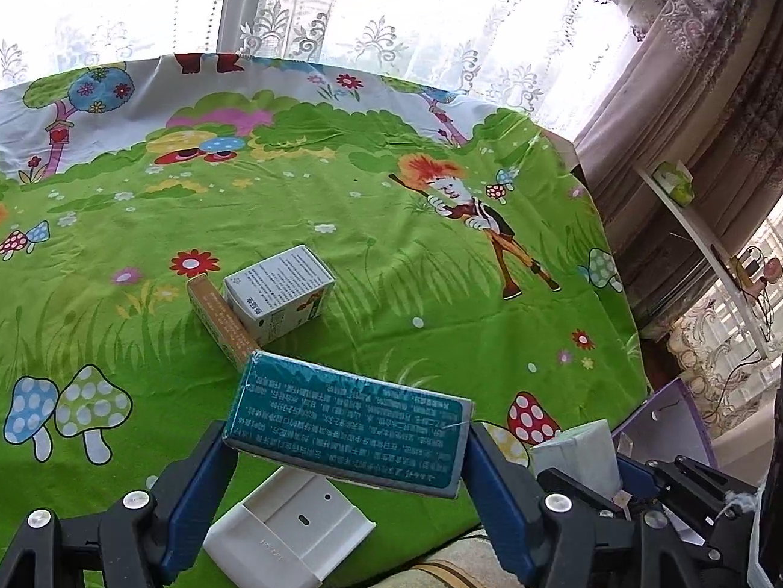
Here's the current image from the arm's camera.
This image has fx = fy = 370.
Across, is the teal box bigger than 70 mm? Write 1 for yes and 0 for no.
0
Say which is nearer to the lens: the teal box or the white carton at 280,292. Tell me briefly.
The teal box is nearer.
